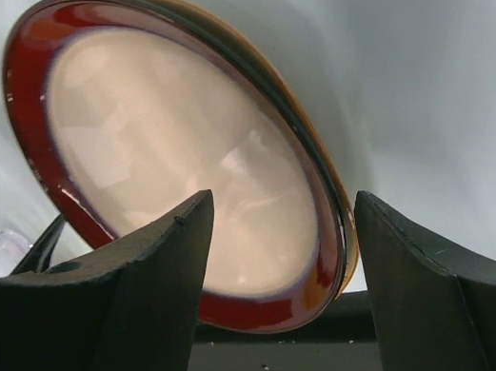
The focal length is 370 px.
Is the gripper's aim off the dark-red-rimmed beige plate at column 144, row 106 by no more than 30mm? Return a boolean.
False
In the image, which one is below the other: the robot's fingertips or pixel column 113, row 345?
Pixel column 113, row 345
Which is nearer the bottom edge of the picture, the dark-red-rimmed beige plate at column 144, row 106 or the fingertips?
The fingertips
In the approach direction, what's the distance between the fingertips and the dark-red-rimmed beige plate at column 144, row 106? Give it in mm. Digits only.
59
